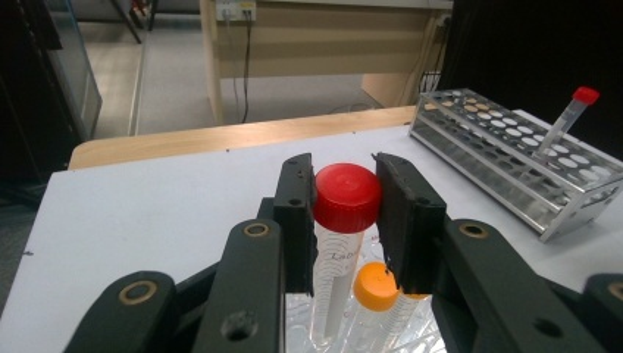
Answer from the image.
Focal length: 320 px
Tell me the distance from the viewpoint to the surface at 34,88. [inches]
Its depth is about 42.3 in.

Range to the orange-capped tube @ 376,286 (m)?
0.147 m, roughly.

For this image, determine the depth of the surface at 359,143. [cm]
48.5 cm or so.

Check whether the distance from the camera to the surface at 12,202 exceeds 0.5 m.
yes

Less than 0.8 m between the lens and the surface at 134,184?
yes

